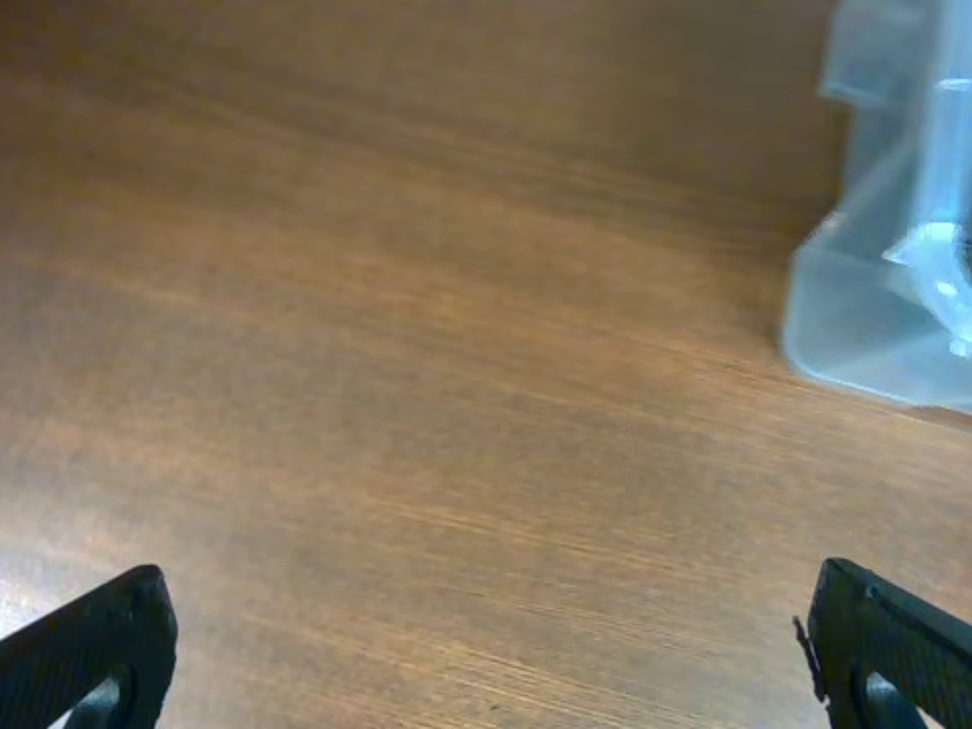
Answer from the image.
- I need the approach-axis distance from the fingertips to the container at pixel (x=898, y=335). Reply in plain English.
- To be level with the container at pixel (x=898, y=335), the gripper must still advance 16.3 cm.
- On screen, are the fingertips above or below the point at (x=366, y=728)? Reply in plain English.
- The fingertips appear above the point at (x=366, y=728) in the photo.
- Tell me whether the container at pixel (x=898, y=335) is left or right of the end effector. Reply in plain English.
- Measured against the claw, the container at pixel (x=898, y=335) lies right.
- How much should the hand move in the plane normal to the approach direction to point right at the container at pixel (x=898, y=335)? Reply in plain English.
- To line the gripper up with the container at pixel (x=898, y=335) in its own frame, it should move 15.5 cm to the right and 2.8 cm down.
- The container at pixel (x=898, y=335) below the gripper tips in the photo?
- No.
